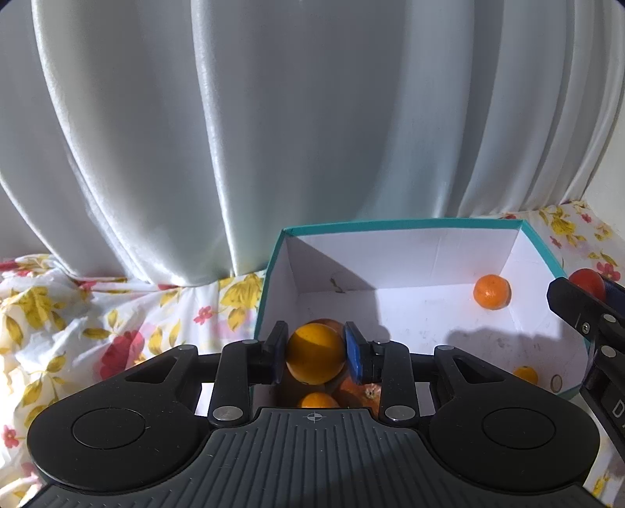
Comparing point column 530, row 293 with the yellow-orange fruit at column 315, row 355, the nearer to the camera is the yellow-orange fruit at column 315, row 355.
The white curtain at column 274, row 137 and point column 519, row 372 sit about 0.359 meters from each other.
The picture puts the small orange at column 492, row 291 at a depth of 0.304 meters.
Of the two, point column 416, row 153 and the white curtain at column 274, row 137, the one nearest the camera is the white curtain at column 274, row 137.
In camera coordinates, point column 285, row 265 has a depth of 0.318 meters.
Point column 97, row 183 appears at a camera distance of 0.250 meters.
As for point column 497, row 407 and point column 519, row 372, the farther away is point column 519, row 372.
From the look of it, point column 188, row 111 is 0.245 meters from the camera.
